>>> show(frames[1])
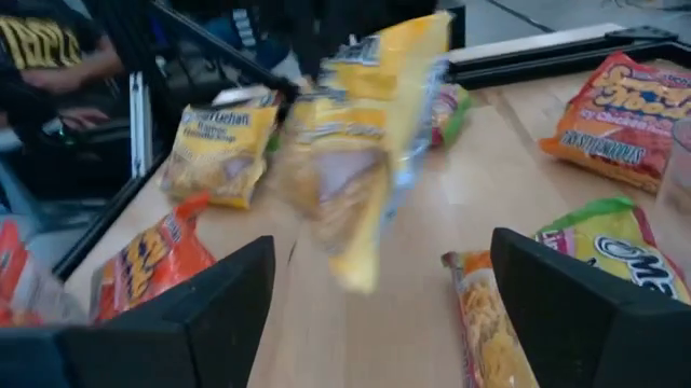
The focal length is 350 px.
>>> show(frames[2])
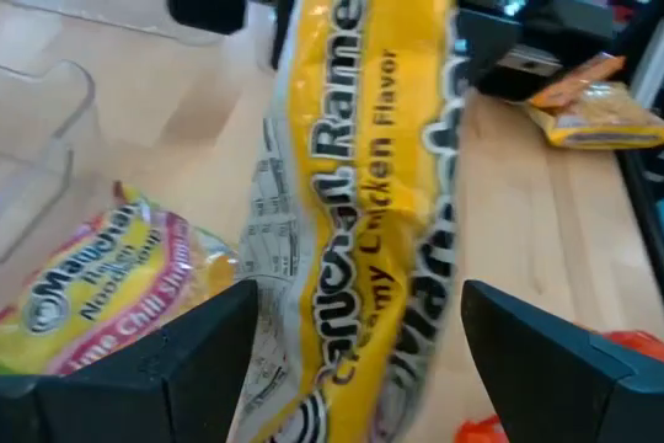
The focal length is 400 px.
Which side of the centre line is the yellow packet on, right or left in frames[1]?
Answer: Left.
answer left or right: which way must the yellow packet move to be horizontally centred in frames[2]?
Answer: Left.
